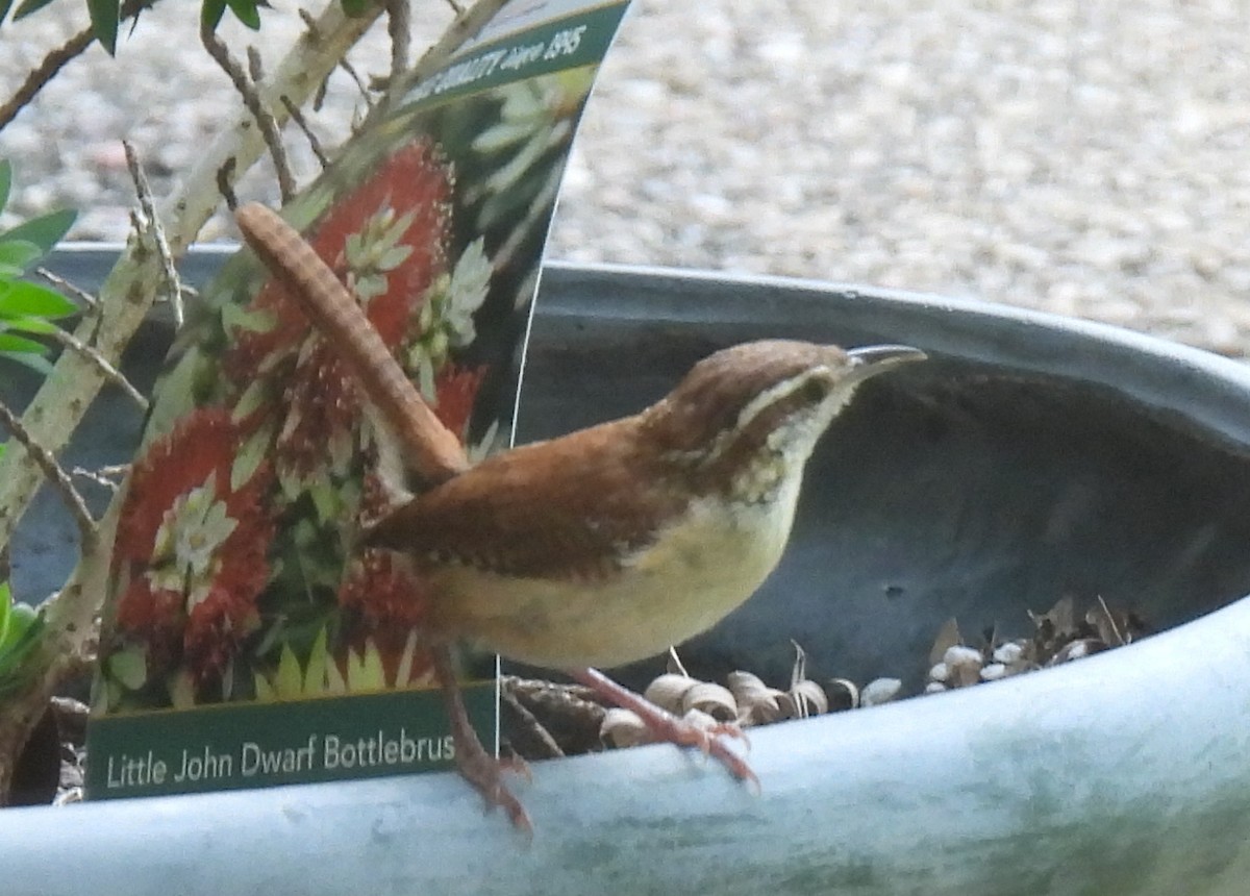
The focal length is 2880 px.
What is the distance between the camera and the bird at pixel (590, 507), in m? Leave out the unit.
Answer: 0.465
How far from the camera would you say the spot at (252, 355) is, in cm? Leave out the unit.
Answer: 49.0
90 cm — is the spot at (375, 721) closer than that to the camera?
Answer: yes
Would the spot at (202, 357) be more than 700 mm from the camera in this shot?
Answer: no
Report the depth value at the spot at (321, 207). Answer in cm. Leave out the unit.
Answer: 49.1
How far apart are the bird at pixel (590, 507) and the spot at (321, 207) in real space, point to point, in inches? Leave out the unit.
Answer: 2.9
